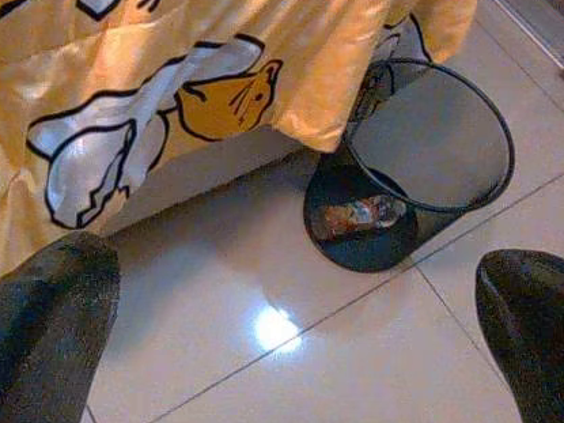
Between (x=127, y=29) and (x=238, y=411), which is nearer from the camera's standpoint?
(x=127, y=29)

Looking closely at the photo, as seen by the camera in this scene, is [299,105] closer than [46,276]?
No

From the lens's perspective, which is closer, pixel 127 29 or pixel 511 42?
pixel 127 29

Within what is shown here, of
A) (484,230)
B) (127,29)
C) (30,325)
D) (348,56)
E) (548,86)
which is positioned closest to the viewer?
(30,325)

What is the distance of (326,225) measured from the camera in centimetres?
88.5

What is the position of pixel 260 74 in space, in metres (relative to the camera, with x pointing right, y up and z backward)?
(-0.024, 0.144, -0.585)

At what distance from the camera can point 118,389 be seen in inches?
29.22

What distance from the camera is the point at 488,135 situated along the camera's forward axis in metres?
0.76

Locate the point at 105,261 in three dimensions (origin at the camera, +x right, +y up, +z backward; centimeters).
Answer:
(-3.1, -0.9, -9.6)

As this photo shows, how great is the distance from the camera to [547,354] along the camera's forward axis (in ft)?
0.28

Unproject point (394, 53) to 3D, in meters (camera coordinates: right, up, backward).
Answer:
(0.154, 0.217, -0.778)

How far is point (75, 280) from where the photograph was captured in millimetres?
80

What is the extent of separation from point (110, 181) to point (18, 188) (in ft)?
0.31

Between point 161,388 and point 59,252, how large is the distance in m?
0.72

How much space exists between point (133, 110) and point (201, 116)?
0.13 meters

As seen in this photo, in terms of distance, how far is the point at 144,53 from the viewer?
0.44 metres

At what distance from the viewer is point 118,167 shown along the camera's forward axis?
513 millimetres

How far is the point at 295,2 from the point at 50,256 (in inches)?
19.08

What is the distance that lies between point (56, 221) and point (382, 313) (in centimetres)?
54.1

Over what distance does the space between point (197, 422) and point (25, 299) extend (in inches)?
28.97

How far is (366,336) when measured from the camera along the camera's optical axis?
85.2cm

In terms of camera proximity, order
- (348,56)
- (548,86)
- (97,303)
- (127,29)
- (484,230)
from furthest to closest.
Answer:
1. (548,86)
2. (484,230)
3. (348,56)
4. (127,29)
5. (97,303)

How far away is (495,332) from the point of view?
0.330 feet
